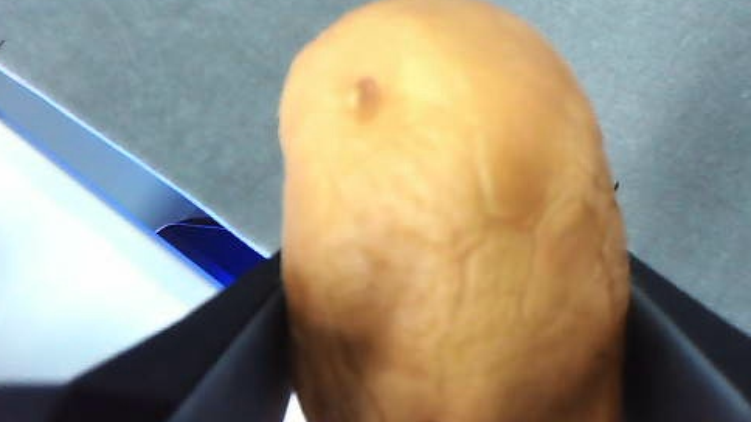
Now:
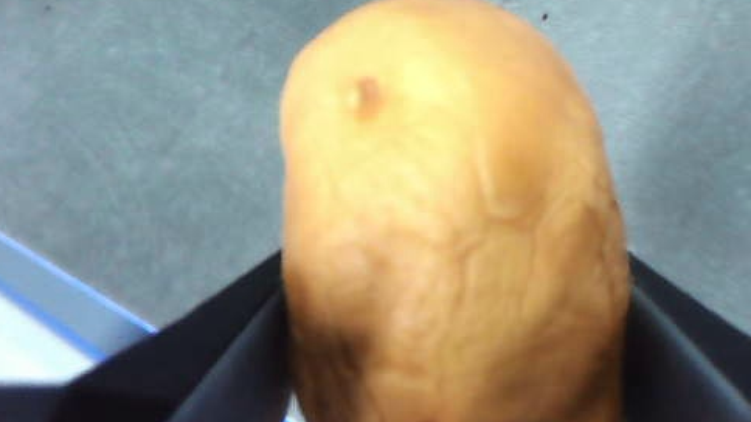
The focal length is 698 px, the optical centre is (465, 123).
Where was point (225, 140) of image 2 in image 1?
[241, 6]
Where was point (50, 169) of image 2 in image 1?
[71, 22]
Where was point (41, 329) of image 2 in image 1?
[57, 171]
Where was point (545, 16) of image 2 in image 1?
out of view
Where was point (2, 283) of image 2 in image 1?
[21, 125]
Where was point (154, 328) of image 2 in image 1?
[165, 177]
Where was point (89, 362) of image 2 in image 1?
[102, 204]
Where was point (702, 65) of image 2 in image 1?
out of view
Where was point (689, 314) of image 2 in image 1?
on the gripper
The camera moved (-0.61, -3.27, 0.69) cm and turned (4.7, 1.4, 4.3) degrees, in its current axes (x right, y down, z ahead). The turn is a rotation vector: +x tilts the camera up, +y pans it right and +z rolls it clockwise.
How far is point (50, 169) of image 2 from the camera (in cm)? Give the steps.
Same point in image 1: (71, 22)
Lens distortion: small
Without the rotation = (71, 22) rotated by (-4.7, -1.4, -4.3) degrees = (47, 109)
Disparity in y = 109 - 169 = -60 px
Pixels from centre = 109 - 123 = -14 px
Depth = (focal length · move down - pixels from centre · move ahead) / disparity = (698 · (-3.27) - (-14) · 0.69) / (-60) = (-2282.46 - (-9.66)) / (-60) = -2272.8 / (-60) = 37.9 cm
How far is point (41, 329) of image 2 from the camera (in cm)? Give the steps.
Same point in image 1: (57, 171)
Lens distortion: small
Without the rotation = (57, 171) rotated by (-4.7, -1.4, -4.3) degrees = (36, 262)
Disparity in y = 262 - 329 = -67 px
Pixels from centre = 262 - 123 = 139 px
Depth = (focal length · move down - pixels from centre · move ahead) / disparity = (698 · (-3.27) - 139 · 0.69) / (-67) = (-2282.46 - 95.91) / (-67) = -2378.37 / (-67) = 35.5 cm
